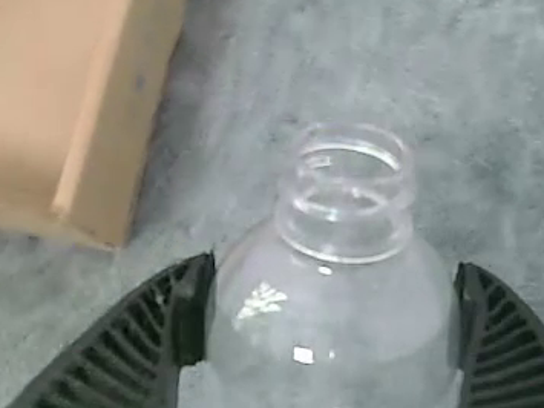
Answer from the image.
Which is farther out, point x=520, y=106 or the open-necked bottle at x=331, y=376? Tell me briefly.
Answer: I'd go with point x=520, y=106.
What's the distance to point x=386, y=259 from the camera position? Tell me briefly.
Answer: The camera is 12.5 cm from point x=386, y=259.
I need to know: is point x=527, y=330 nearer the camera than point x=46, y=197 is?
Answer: yes
